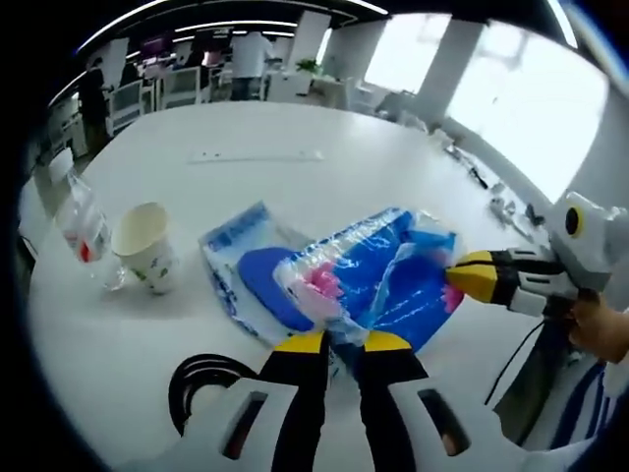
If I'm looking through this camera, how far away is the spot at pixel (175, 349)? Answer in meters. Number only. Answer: 0.14
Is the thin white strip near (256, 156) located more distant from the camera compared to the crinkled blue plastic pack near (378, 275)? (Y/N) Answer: Y
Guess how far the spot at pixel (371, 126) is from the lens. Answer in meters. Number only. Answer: 0.81
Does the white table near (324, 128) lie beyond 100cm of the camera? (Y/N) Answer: N
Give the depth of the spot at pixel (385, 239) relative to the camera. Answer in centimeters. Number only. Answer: 16
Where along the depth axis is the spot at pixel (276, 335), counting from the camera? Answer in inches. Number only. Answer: 7
